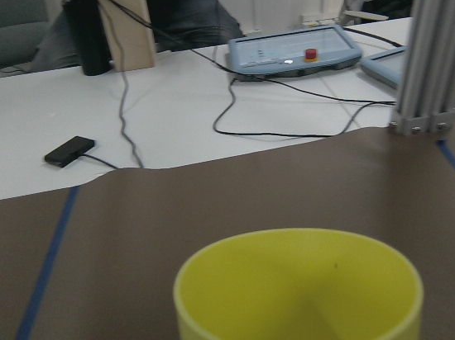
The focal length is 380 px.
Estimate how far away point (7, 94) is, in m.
0.875
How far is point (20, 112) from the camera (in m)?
0.794
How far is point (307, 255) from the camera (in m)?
0.133
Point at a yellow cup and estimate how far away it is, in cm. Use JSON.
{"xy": [282, 284], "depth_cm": 13.4}
